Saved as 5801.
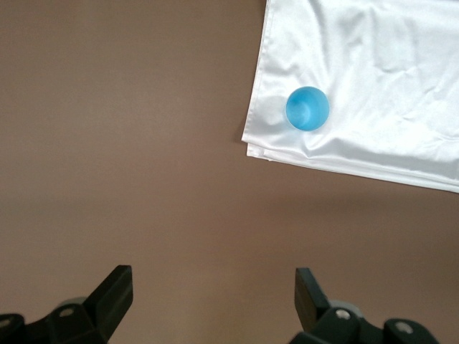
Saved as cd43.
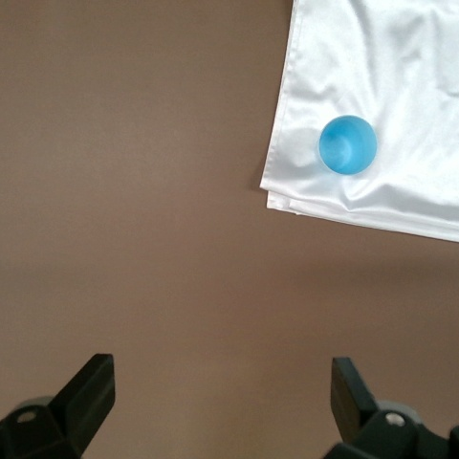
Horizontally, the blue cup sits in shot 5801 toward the right.
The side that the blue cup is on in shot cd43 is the right.
